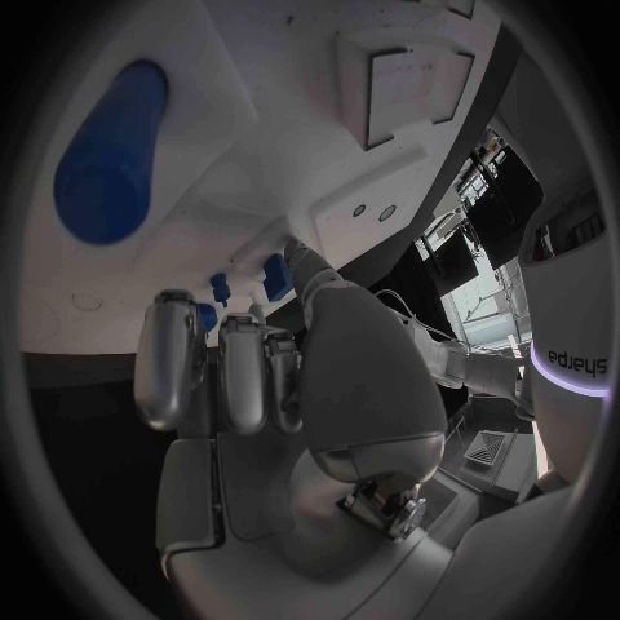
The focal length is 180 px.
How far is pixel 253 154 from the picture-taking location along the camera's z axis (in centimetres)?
6.5

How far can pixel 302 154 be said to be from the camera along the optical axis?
0.078m

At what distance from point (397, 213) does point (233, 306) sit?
21.4 centimetres

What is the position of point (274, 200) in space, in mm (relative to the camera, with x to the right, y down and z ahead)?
(-19, -53, 97)

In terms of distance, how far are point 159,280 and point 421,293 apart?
1549 millimetres

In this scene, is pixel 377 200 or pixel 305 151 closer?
pixel 305 151

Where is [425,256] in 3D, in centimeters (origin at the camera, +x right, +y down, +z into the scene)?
(115.8, -40.7, 141.2)

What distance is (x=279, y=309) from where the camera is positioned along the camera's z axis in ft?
0.997

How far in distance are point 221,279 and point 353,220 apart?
12.2cm

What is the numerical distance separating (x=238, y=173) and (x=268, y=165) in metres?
0.015

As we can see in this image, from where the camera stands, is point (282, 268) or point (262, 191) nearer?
point (262, 191)

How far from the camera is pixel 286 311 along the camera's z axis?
13.54 inches

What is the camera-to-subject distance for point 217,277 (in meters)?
0.128

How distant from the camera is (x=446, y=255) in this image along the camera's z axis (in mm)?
1146

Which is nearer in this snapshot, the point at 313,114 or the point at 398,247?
the point at 313,114

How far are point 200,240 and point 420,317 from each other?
4.866 ft

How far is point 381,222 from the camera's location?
17.9cm

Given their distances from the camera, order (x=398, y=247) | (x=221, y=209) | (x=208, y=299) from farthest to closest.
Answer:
(x=398, y=247)
(x=208, y=299)
(x=221, y=209)

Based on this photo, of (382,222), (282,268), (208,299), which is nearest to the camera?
(282,268)

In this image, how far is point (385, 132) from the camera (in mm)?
60

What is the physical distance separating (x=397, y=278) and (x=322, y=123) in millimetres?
1454

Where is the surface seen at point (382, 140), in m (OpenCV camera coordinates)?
(0.037, -0.065, 0.063)

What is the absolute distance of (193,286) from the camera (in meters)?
0.121
